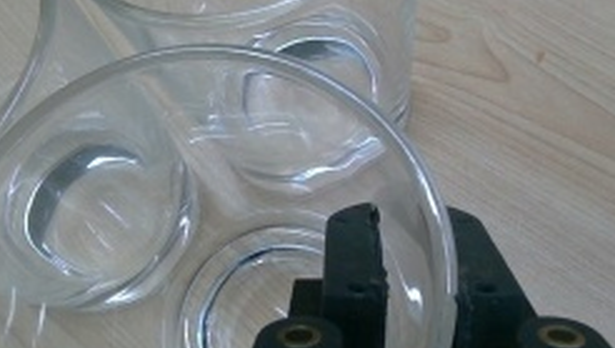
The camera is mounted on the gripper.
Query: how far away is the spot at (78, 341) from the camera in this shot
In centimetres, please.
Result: ~16.6cm.
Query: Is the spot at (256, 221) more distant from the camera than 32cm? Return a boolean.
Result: False
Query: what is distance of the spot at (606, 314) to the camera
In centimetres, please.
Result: ~13.8cm.
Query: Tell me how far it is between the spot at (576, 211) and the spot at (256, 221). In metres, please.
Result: ~0.096m.
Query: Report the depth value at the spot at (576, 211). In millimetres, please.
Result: ~151mm.
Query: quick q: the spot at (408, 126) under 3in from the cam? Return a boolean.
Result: False
